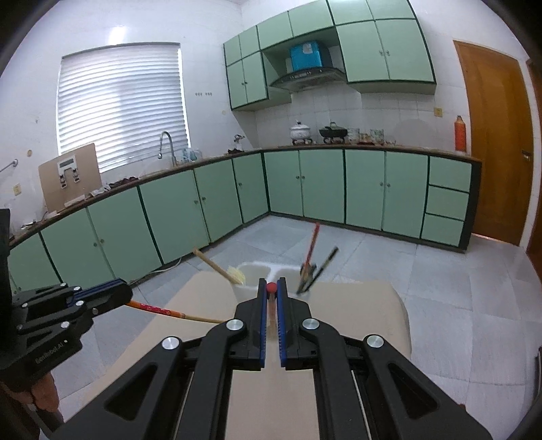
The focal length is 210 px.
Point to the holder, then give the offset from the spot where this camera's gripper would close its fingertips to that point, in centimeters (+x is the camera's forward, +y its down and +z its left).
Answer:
(251, 271), offset (28.0, 4.5, 4.1)

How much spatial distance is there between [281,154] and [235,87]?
3.795 ft

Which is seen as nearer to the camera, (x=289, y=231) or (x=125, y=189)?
(x=125, y=189)

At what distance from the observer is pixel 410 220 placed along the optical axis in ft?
4.754

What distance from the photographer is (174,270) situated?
1.581 m

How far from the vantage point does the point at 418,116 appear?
142.2 centimetres

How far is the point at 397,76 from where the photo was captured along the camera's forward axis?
1083 millimetres

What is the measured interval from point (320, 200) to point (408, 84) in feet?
4.676

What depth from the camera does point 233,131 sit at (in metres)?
2.482

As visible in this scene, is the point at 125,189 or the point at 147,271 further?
the point at 147,271

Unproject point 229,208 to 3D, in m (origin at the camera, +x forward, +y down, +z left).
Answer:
(1.996, -0.210, 0.407)

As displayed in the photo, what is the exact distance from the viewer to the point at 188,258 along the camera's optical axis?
174.5cm

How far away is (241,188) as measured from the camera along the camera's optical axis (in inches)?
81.95

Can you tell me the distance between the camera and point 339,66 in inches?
66.34

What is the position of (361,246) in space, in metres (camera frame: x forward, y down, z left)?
(1.603, 0.132, -0.742)

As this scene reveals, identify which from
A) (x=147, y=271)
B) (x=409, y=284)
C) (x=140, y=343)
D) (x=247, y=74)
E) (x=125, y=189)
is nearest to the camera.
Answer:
(x=140, y=343)

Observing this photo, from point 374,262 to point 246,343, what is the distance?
1518 millimetres

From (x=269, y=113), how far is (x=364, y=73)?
1572 mm
